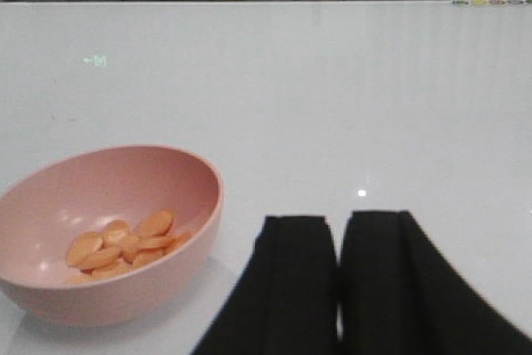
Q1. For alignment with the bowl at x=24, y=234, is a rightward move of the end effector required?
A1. no

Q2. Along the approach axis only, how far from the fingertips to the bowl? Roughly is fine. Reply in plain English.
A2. About 182 mm.

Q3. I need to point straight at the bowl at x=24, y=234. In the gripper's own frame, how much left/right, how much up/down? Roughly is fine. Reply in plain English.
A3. Shift 176 mm left and 117 mm down.

